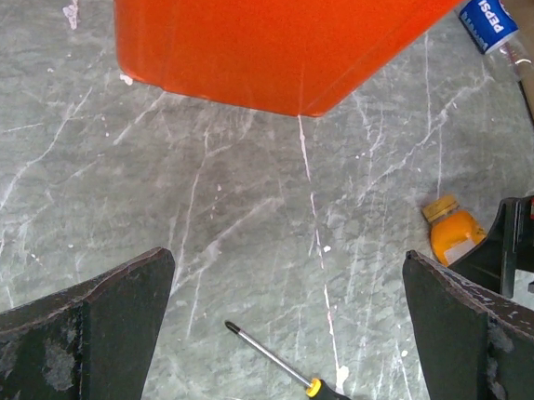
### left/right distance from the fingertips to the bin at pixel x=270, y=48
left 23 mm

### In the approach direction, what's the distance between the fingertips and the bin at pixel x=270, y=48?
224 mm

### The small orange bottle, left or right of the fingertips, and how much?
right 186 mm

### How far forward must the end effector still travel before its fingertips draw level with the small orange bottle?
193 mm

